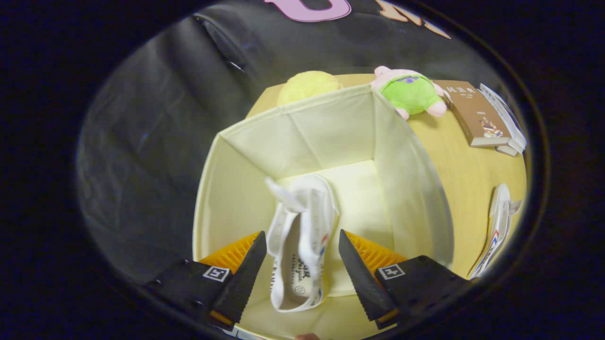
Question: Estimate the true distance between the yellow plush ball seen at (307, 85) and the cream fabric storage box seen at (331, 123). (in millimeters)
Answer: approx 185 mm

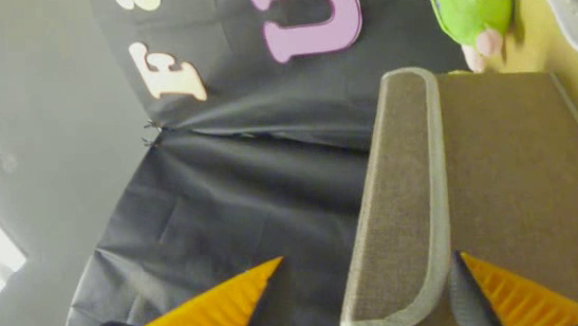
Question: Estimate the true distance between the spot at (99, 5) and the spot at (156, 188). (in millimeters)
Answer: approx 926 mm

